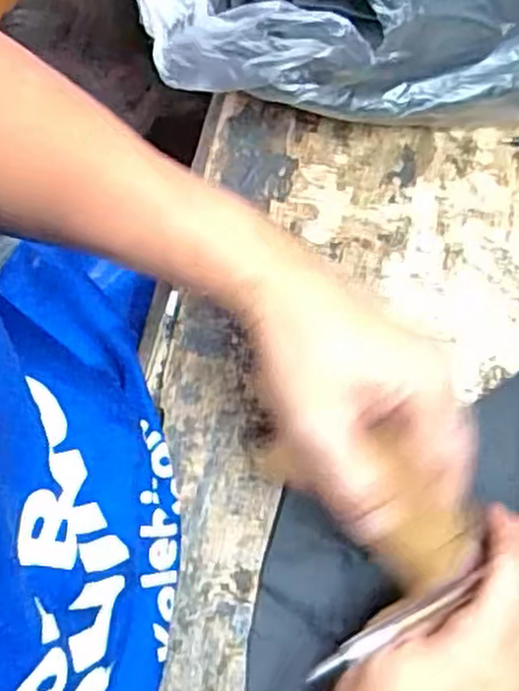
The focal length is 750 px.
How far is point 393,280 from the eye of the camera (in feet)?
1.289

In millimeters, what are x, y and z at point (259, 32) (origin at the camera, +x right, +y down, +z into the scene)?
(0, -151, 351)

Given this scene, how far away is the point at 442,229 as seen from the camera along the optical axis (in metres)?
0.400

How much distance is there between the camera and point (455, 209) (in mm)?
403

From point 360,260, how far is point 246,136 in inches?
3.70

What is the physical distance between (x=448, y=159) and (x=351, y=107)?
65mm

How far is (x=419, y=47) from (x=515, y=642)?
268 mm

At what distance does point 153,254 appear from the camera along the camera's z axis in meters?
0.299

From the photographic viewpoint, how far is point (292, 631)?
1.130 ft

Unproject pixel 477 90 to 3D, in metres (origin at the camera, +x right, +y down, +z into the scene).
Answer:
(0.111, -0.133, 0.383)

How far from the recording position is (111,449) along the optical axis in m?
0.329

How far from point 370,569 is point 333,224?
6.77 inches

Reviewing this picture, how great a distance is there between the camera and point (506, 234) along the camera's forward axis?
1.313 ft

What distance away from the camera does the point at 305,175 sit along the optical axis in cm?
40.4

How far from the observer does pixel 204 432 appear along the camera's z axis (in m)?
0.368

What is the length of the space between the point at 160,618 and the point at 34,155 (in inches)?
7.93

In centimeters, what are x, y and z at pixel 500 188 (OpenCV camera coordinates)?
(13.0, -8.7, 40.6)

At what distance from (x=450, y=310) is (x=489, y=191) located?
0.072 meters
